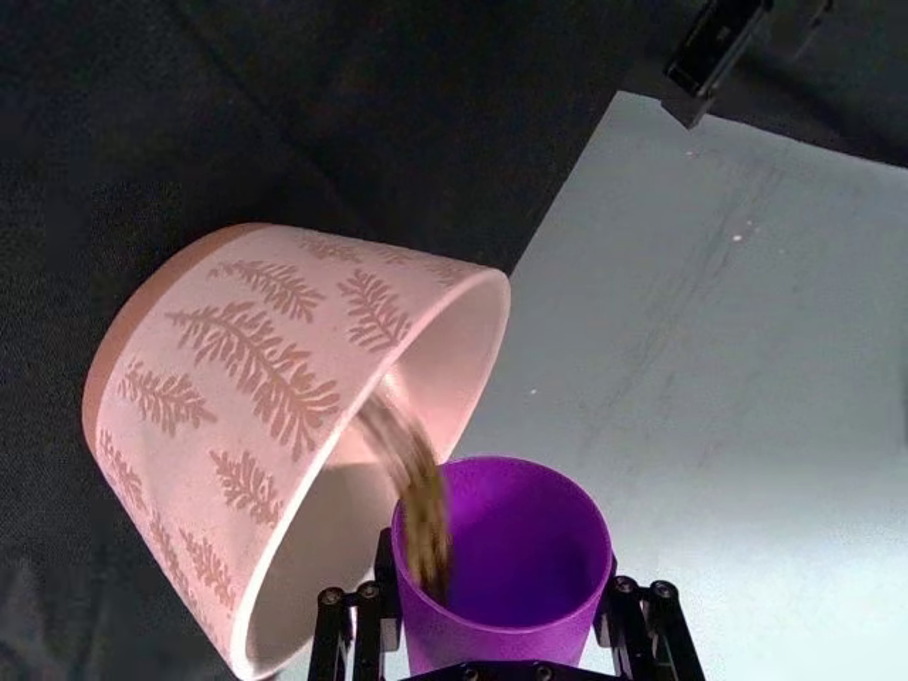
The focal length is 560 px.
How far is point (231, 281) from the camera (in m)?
0.142
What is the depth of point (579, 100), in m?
0.418
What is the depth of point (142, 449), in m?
0.134
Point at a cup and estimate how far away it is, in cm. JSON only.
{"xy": [234, 372], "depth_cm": 12.5}
